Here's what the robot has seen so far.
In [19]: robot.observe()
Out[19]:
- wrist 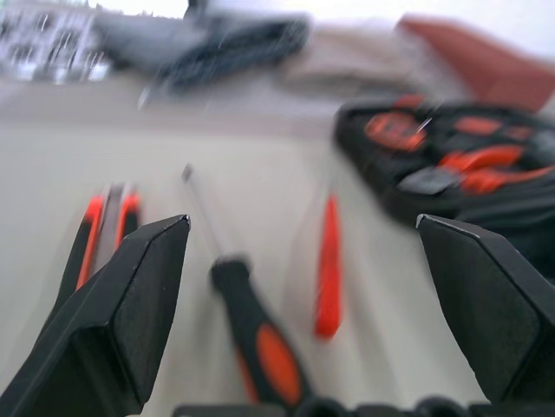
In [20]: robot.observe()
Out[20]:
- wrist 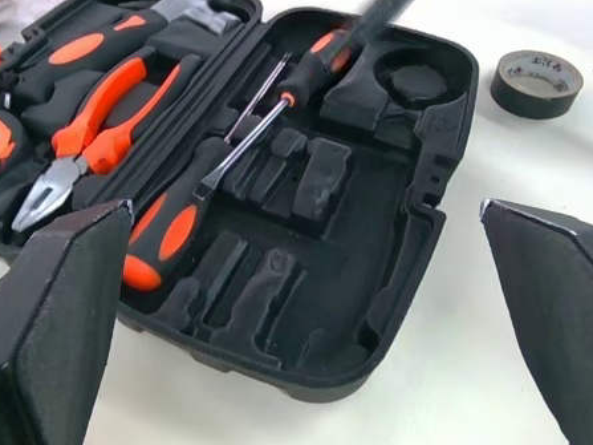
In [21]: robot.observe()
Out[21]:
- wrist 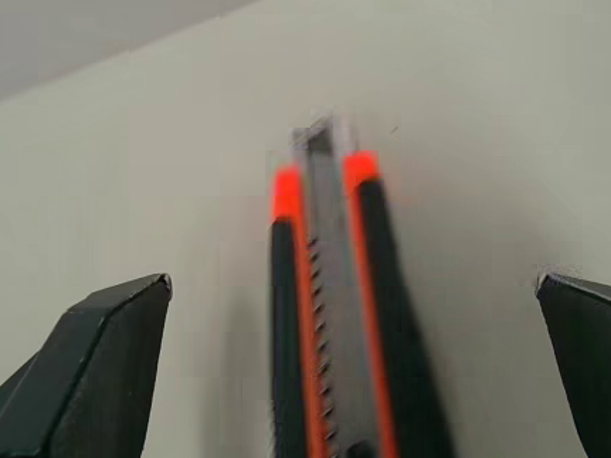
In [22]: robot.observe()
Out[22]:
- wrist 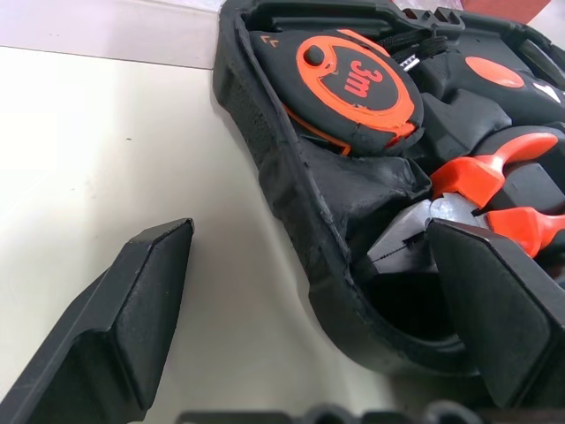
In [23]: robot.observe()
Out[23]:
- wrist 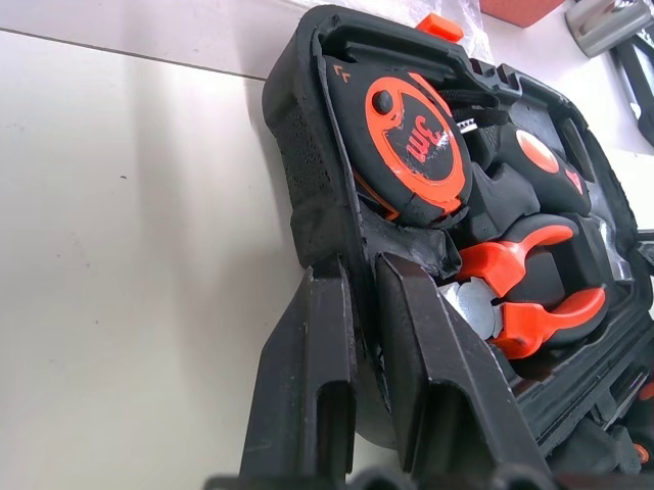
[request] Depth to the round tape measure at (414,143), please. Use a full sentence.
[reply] The z-distance from the camera to the round tape measure at (414,143) is 4.9 inches.
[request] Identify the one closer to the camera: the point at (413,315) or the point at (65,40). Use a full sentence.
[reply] Measured from the camera, the closer of the point at (413,315) and the point at (65,40) is the point at (413,315).
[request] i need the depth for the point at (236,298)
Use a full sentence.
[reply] From the viewpoint of this photo, the point at (236,298) is 4.4 inches away.
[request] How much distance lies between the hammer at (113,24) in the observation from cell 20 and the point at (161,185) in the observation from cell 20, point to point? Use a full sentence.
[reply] A string stretched from the hammer at (113,24) in the observation from cell 20 to the point at (161,185) in the observation from cell 20 would measure 6.0 inches.
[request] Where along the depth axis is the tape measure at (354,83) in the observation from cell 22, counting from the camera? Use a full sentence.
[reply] Along the camera's viewing axis, the tape measure at (354,83) in the observation from cell 22 is 4.5 inches out.
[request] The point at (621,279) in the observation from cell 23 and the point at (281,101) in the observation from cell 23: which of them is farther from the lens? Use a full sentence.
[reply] Of the pair the point at (621,279) in the observation from cell 23 and the point at (281,101) in the observation from cell 23, the one farther out is the point at (621,279) in the observation from cell 23.
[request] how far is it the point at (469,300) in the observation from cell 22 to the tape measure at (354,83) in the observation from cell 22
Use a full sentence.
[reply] Taking depth into account, the point at (469,300) in the observation from cell 22 and the tape measure at (354,83) in the observation from cell 22 are 3.0 inches apart.
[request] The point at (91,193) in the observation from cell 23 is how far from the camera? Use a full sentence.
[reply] The camera's distance to the point at (91,193) in the observation from cell 23 comes out to 3.9 inches.
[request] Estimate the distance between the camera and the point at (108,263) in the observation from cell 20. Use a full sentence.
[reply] The distance from the camera to the point at (108,263) in the observation from cell 20 is 3.5 inches.
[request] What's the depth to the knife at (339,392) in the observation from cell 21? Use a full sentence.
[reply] The camera depth at the knife at (339,392) in the observation from cell 21 is 4.1 inches.
